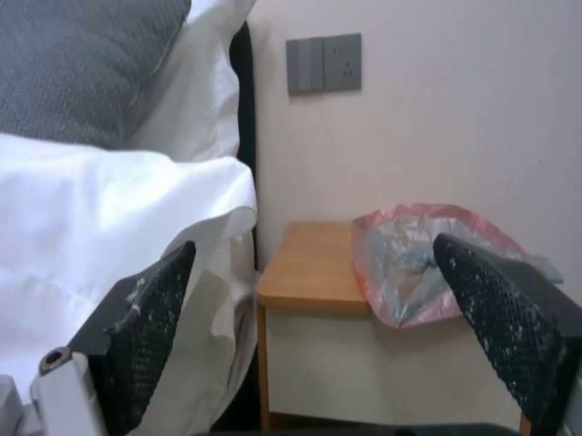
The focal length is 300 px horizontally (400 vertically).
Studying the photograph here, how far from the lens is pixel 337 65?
0.655 meters

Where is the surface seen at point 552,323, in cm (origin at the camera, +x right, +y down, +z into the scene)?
(6.3, 1.8, 7.0)

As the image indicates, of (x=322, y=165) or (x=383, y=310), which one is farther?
(x=322, y=165)

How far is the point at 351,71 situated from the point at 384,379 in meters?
0.479

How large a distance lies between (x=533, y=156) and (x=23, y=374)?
84.8 centimetres

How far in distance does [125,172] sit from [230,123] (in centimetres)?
42.2

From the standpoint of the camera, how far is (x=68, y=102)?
1.161 feet

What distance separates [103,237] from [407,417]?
47.3 centimetres

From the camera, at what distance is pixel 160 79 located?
1.596 feet

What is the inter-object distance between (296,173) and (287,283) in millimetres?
303

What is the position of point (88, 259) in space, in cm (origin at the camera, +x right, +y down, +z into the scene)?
(-10.9, 1.5, 15.7)

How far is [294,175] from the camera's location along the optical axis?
72.2 cm

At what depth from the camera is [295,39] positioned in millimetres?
655

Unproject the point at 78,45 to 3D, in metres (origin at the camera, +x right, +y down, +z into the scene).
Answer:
(-0.280, -0.176, 0.385)

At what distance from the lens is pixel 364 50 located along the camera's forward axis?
0.640 metres

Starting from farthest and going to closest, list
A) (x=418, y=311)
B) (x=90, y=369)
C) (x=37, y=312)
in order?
(x=418, y=311) > (x=37, y=312) > (x=90, y=369)

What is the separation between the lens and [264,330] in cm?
46.7

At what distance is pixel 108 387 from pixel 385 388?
0.463 m

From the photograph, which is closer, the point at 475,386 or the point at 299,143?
the point at 475,386

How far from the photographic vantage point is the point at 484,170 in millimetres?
661

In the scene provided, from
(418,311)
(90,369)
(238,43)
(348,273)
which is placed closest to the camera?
(90,369)

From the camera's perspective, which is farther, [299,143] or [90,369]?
[299,143]

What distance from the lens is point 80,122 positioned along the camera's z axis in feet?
1.169
